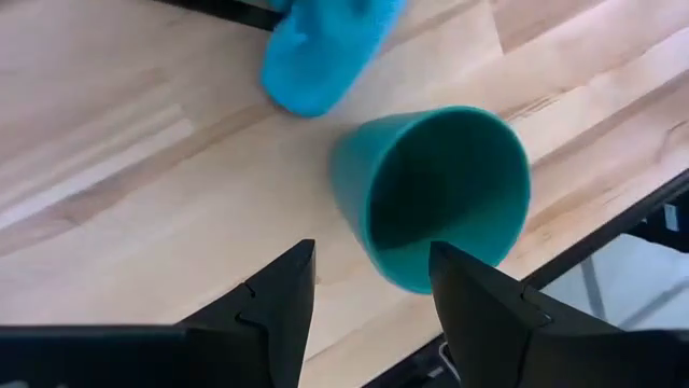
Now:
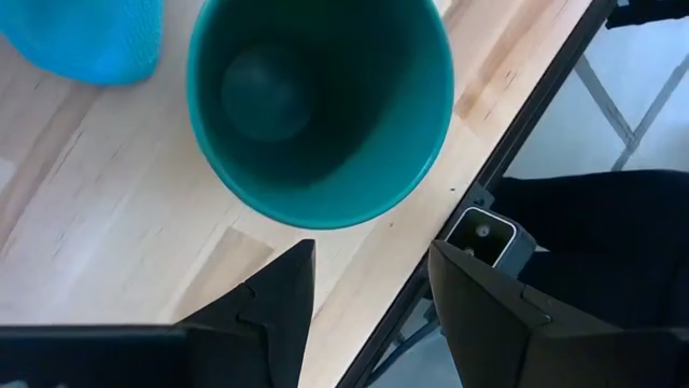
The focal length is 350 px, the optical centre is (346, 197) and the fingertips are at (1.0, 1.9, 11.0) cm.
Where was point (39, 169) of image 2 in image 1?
[208, 139]
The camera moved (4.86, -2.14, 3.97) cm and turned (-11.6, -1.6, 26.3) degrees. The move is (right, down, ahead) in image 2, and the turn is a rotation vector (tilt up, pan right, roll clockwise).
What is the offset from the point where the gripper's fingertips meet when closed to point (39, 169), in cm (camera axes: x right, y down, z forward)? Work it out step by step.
Match in image 1: (208, 139)
Lens distortion: small
Without the rotation = (208, 139) rotated by (11.6, 1.6, -26.3) degrees = (186, 135)
Parallax in x = 186 - 39 = 147 px
Pixels from centre = 186 - 346 = -160 px
Depth = (focal length * move right - pixels from centre * move ahead) / parallax = (350 * 4.86 - (-160) * 3.97) / 147 = (1701 - (-635.2)) / 147 = 2336.2 / 147 = 15.9 cm
Right of the camera: about -14.2 cm
Down from the camera: about -1.3 cm
From the fingertips = (right, down, depth) - fingertips = (-14.2, -1.3, 15.9) - (1.0, 1.9, 11.0) = (-15.2, -3.2, 4.9) cm
Would the fingertips close on that exact spot? no
